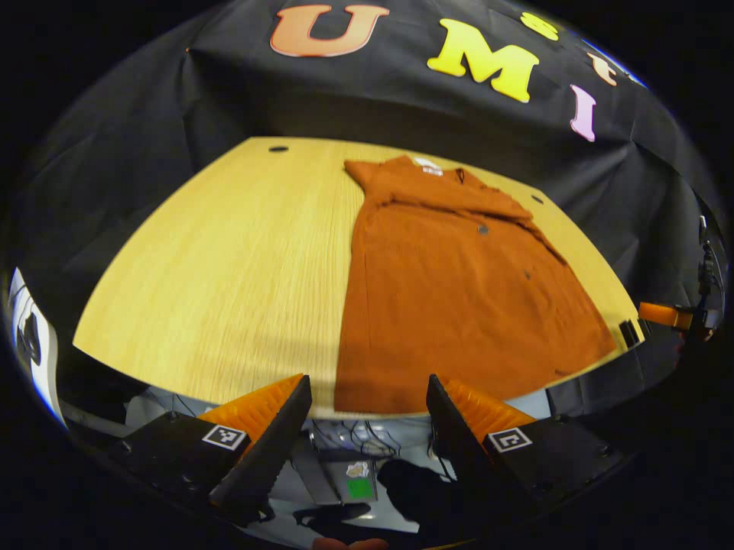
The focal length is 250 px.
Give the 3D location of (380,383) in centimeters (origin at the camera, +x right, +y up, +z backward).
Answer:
(1.1, -10.3, -18.6)

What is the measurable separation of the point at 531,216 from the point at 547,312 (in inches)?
11.31

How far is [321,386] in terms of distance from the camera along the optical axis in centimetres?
18.0

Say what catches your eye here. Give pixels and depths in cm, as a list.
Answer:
- worktop [217, 252]: 26.0 cm

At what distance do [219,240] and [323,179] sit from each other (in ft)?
0.80

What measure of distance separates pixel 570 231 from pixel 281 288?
2.720ft

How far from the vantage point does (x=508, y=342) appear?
0.750 ft

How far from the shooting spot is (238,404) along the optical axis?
3.68 inches

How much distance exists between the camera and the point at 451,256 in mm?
315

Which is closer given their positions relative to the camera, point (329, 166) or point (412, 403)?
point (412, 403)

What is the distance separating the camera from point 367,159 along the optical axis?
56.2 centimetres

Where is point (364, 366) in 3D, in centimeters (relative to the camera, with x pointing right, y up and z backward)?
(-0.3, -8.9, -19.6)

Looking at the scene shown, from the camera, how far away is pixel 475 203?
1.367 ft

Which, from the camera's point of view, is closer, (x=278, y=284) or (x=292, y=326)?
(x=292, y=326)

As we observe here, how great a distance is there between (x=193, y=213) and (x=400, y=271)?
0.33 metres

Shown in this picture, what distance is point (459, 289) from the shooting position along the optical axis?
273mm

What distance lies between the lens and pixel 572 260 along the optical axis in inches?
16.48

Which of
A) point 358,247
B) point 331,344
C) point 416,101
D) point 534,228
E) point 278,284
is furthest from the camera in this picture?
point 416,101
